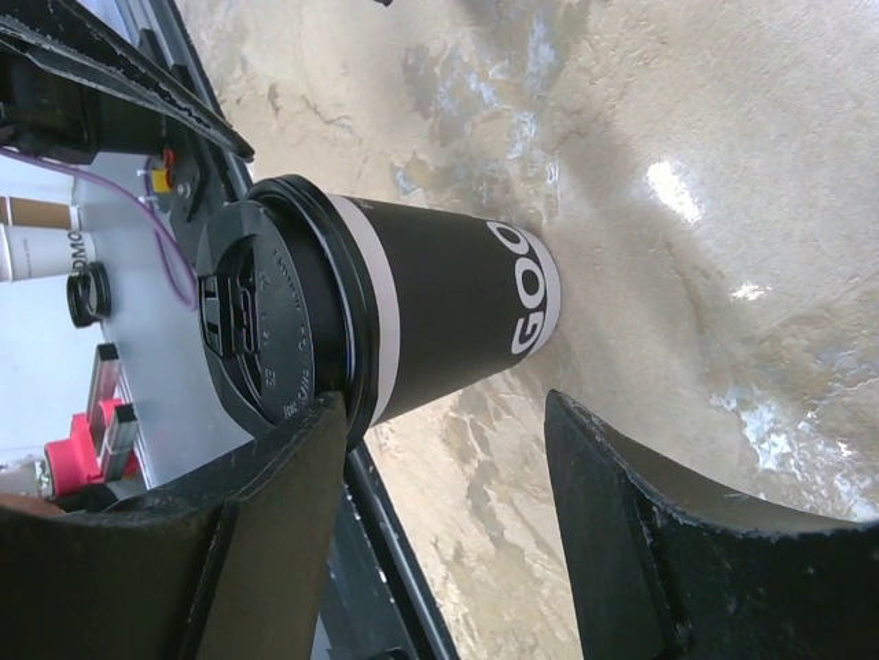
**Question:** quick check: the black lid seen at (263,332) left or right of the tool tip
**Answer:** Left, as far as I can tell.

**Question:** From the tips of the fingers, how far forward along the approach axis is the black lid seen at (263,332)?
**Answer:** Estimated 2.6 cm.

